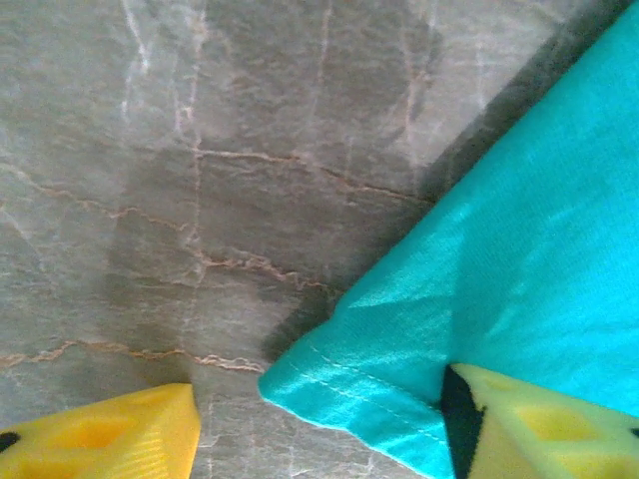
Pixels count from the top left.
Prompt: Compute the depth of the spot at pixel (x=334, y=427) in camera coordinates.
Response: Depth: 0.09 metres.

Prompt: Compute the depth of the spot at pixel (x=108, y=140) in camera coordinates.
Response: Depth: 0.06 metres.

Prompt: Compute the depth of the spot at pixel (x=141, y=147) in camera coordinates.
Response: Depth: 0.07 metres.

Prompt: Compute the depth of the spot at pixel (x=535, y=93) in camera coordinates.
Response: Depth: 0.06 metres.

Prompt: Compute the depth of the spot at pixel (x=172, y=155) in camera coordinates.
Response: Depth: 0.07 metres.

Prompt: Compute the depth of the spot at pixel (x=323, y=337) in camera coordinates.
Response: Depth: 0.08 metres.

